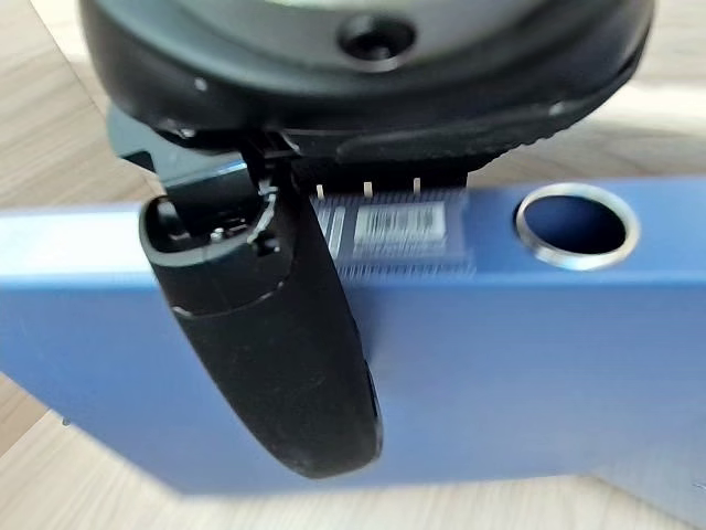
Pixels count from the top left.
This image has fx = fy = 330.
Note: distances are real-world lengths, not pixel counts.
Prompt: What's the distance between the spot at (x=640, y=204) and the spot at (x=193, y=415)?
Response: approximately 0.168 m

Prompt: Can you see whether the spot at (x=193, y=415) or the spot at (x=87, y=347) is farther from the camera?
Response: the spot at (x=193, y=415)

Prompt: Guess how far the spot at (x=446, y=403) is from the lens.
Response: approximately 0.116 m

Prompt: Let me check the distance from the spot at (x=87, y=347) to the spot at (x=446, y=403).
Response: approximately 0.121 m

